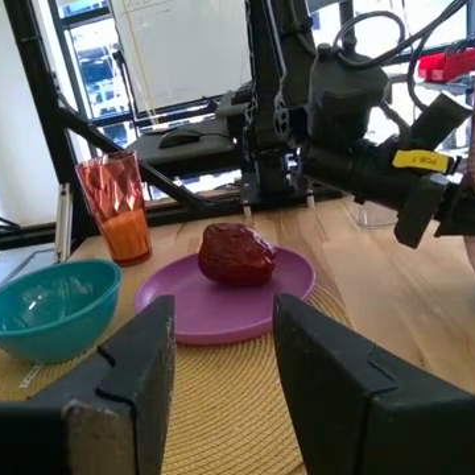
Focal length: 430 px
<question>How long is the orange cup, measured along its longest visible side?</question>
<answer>about 6.6in</answer>
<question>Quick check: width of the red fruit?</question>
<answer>about 3.3in</answer>
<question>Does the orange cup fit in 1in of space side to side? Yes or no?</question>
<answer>no</answer>
